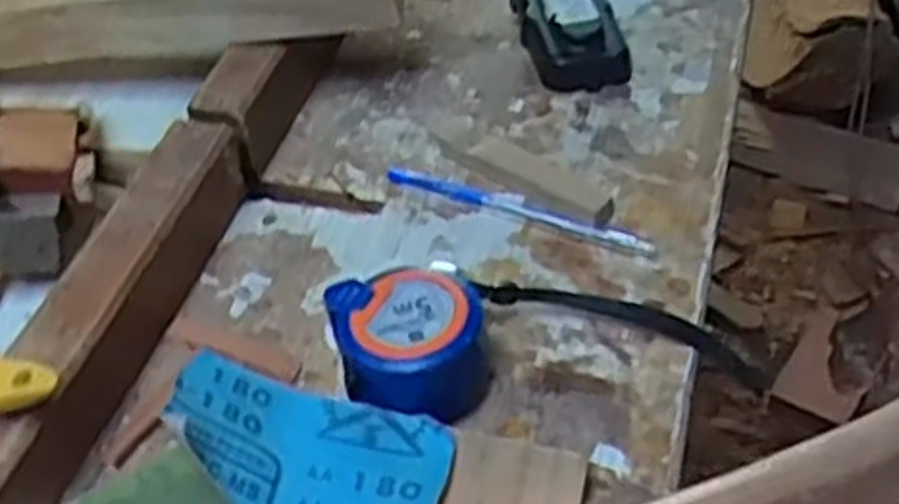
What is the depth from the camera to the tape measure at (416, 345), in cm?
45.9
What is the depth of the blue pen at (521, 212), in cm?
54.3
